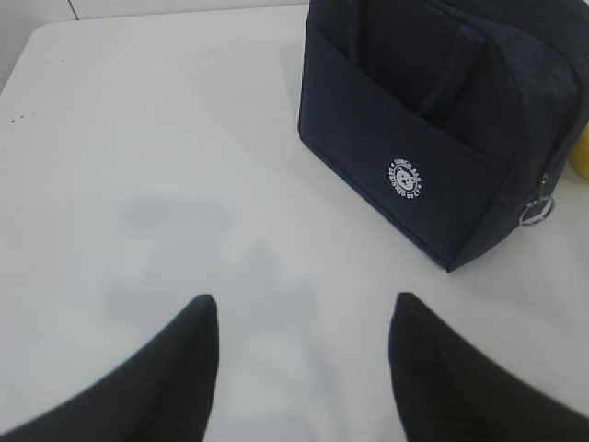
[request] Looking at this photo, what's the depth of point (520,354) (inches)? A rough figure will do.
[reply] About 13 in
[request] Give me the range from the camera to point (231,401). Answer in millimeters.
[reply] About 326 mm
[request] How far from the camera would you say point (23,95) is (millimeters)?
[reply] About 543 mm
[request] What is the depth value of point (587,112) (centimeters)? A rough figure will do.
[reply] About 30 cm
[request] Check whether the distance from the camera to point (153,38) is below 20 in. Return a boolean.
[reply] False
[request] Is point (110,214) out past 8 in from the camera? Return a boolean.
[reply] True
